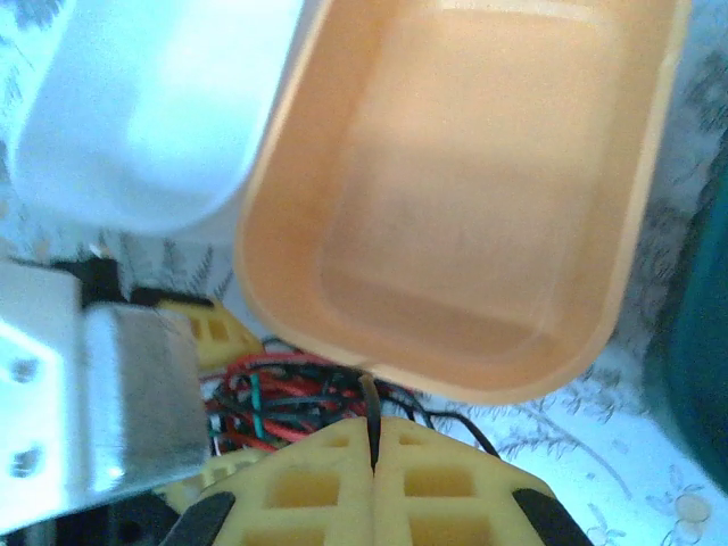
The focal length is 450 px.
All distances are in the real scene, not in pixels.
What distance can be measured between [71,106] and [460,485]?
32.4cm

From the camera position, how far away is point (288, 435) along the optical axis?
0.628 ft

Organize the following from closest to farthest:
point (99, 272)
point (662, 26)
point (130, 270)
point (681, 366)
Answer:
point (99, 272), point (681, 366), point (662, 26), point (130, 270)

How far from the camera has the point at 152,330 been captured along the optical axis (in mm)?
105

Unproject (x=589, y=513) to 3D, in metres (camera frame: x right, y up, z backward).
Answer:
(0.102, -0.110, -0.201)

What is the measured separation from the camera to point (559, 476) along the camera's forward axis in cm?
20.7

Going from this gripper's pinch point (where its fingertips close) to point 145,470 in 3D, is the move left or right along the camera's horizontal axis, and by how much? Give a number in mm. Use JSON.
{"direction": "left", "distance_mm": 47}

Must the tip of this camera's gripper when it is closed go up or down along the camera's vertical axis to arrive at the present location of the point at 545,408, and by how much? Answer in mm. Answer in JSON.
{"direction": "down", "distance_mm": 31}

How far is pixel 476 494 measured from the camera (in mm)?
65

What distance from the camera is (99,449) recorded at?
0.087m

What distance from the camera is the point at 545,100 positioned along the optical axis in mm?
249

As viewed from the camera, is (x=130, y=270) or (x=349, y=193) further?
(x=130, y=270)

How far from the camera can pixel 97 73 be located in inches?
11.57

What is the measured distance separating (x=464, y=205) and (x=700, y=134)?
126 mm

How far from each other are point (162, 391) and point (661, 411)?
0.201 m

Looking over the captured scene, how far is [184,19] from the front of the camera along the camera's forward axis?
1.093 feet

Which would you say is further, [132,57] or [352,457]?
[132,57]

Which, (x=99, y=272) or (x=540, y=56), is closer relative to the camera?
(x=99, y=272)

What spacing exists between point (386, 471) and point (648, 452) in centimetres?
19.0

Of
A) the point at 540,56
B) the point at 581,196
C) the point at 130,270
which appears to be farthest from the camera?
the point at 130,270

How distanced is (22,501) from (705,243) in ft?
0.686

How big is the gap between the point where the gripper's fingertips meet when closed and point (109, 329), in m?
0.061

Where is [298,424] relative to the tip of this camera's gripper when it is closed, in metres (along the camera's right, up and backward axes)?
(-0.032, -0.032, -0.102)

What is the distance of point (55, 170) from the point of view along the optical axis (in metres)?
0.270

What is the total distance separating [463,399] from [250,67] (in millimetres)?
264

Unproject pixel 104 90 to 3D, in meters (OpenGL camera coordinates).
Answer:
(-0.181, 0.125, -0.301)

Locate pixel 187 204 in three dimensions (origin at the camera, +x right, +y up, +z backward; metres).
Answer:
(-0.119, 0.045, -0.292)
